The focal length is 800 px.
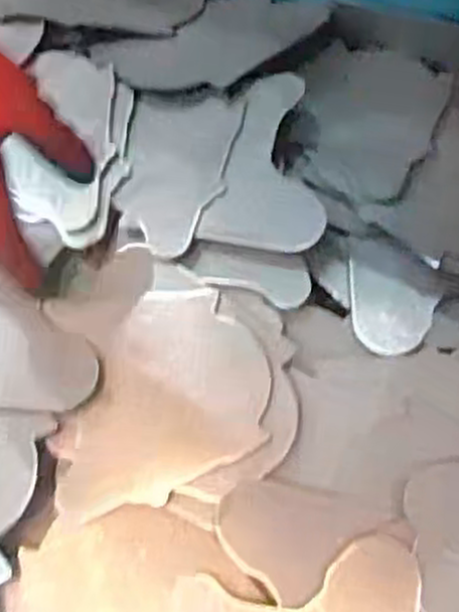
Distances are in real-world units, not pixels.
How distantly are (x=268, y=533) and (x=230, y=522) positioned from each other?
0.02 meters

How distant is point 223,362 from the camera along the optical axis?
46.4 cm

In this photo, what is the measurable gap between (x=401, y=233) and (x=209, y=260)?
0.393 ft

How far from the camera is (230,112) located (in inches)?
20.34

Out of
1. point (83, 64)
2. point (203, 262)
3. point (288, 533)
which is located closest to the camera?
point (288, 533)

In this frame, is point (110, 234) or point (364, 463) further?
point (110, 234)

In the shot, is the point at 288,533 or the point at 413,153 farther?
the point at 413,153

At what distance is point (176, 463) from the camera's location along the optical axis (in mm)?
448

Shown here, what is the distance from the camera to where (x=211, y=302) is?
0.48m

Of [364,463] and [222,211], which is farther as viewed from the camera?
[222,211]

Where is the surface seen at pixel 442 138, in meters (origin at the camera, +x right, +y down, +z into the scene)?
(0.141, -0.111, 0.519)

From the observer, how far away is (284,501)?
0.43 meters

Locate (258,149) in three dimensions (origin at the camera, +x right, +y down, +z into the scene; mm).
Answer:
(19, -100, 507)

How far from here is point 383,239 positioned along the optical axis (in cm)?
49.3

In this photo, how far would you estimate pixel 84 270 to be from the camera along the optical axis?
1.608 ft

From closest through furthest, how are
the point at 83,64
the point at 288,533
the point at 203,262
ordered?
the point at 288,533 < the point at 203,262 < the point at 83,64

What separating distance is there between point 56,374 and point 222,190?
0.492 ft

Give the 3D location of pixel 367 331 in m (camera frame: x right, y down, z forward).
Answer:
(0.083, 0.015, 0.474)

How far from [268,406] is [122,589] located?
4.91 inches

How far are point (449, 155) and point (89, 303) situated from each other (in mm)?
249

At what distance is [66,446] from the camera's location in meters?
0.45

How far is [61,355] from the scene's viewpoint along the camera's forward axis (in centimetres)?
47.0

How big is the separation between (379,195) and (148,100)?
0.16 m
